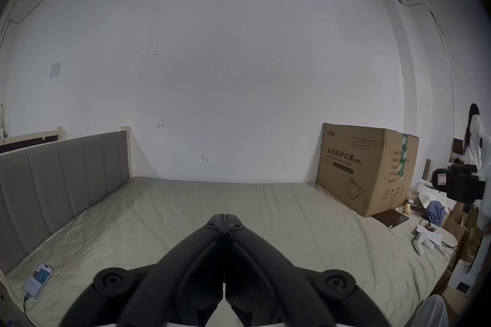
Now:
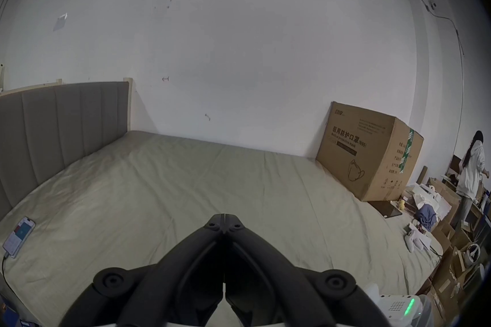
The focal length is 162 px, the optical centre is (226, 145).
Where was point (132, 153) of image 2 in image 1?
[137, 201]
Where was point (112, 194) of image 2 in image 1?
[122, 243]
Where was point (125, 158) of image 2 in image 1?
[130, 206]
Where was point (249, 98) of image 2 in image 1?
[242, 135]
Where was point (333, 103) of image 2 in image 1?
[324, 125]
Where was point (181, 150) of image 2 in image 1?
[183, 193]
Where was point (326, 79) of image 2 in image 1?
[314, 103]
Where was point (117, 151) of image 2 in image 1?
[121, 199]
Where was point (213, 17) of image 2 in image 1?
[198, 60]
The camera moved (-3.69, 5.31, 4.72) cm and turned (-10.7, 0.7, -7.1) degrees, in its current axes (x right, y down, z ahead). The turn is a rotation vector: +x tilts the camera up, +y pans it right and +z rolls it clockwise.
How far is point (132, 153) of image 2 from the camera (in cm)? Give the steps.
In image 1: (137, 201)
Lens distortion: too large to triangulate
Depth by eye ≈ 74.2 cm
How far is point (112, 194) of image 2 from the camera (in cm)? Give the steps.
In image 1: (122, 243)
Lens distortion: too large to triangulate
Depth by eye ≈ 44.1 cm
